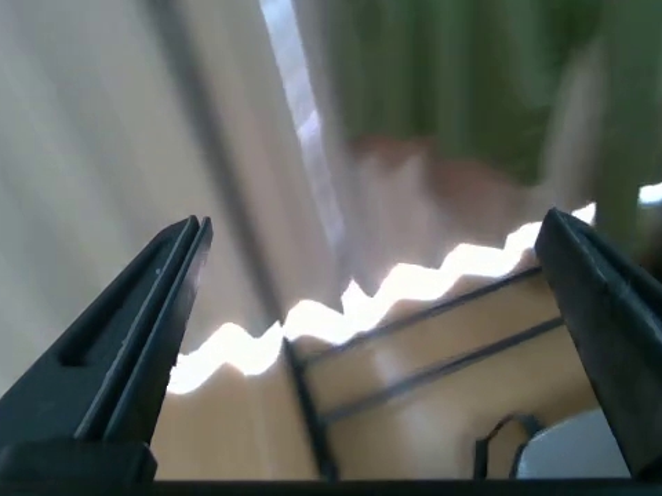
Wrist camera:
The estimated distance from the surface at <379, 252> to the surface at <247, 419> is 476 millimetres.
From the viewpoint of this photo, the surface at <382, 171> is 953 millimetres away.
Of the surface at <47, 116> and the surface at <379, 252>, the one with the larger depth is the surface at <379, 252>.
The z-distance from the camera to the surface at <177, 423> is 1013 millimetres.
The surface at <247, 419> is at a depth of 981 millimetres.
